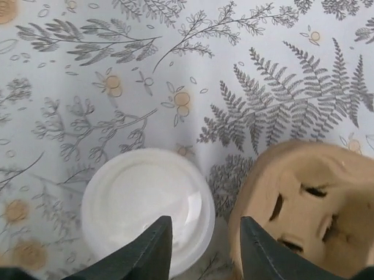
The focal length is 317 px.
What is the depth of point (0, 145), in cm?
25.5
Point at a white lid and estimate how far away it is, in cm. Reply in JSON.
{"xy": [145, 205], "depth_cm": 22.9}
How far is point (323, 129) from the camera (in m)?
0.274
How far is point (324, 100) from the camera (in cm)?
27.2
